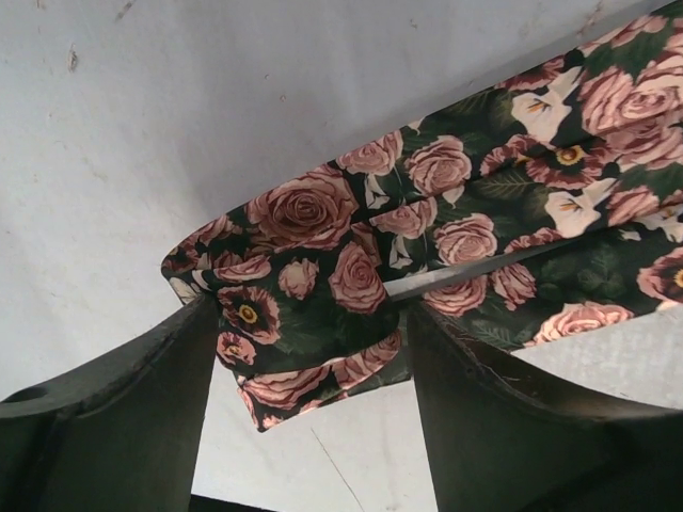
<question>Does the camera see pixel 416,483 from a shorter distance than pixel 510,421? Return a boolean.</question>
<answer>false</answer>
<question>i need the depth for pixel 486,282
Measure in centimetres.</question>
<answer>around 15.6 centimeters</answer>
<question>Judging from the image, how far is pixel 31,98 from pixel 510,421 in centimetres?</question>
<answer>around 19.9 centimeters</answer>
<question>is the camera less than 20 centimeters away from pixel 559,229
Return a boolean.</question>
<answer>true</answer>
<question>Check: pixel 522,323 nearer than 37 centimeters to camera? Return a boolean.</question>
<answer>true</answer>
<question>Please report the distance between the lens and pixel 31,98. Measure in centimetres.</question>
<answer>around 17.2 centimeters</answer>
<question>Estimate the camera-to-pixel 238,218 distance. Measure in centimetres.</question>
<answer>around 16.0 centimeters</answer>
